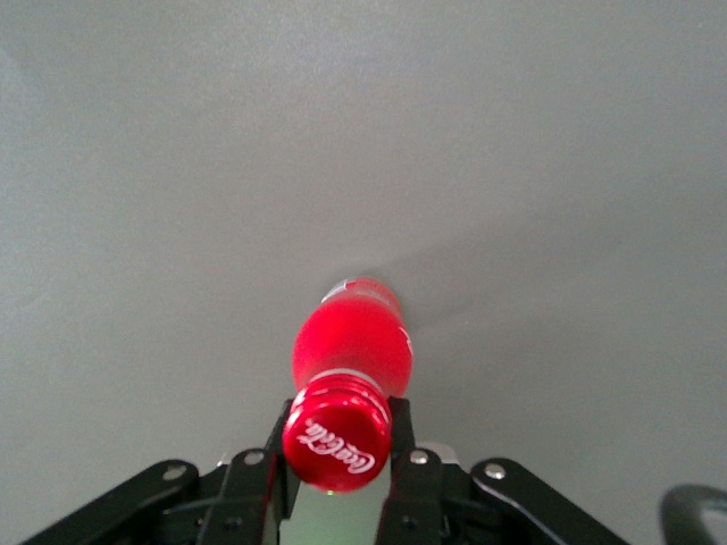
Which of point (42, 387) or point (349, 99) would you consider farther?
point (42, 387)

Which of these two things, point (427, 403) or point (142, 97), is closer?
point (142, 97)

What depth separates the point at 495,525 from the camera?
93 mm

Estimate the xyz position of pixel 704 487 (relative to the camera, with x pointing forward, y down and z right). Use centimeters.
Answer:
(35.2, 17.4, 27.2)

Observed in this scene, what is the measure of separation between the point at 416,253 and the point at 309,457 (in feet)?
0.677

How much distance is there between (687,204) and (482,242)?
149mm

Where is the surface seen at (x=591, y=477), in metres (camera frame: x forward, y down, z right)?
(0.347, 0.164, 0.178)

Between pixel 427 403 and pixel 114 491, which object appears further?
pixel 427 403

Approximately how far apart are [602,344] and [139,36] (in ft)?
1.265

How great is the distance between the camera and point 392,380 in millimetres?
166

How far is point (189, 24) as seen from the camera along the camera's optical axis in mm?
277

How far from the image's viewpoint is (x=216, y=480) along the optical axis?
10.6 cm

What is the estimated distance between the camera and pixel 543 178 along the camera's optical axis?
302 millimetres

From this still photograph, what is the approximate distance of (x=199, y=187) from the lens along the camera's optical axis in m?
0.297

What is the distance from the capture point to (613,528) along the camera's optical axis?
14.07 inches

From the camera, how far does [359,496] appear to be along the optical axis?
1.130 feet

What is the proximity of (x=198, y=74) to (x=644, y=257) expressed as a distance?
334 millimetres
